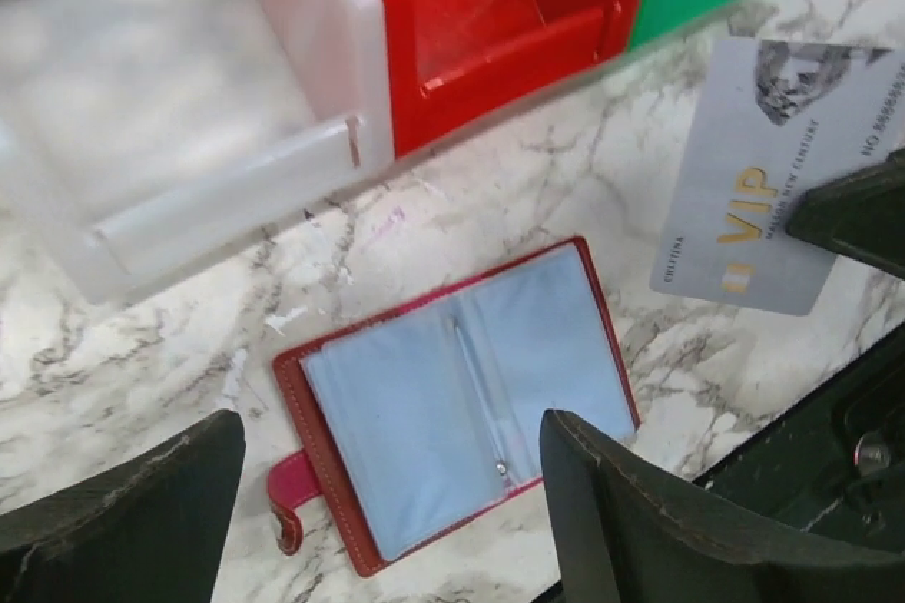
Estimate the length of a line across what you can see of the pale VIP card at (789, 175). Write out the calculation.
True size ~ 8.2 cm
Endpoints: (754, 307), (824, 45)
Apparent size = sqrt((824 - 754)**2 + (307 - 45)**2) = 271 px
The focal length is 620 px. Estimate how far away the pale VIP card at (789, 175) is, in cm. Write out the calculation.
Distance from the camera = focal length * true size / apparent size = 620 * 8.2 / 271 = 18.8 cm
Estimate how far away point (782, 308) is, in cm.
21.1
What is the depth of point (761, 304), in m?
0.212
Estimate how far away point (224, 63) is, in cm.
24.2
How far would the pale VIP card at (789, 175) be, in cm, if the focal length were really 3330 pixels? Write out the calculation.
Distance from the camera = focal length * true size / apparent size = 3330 * 8.2 / 271 = 100.8 cm
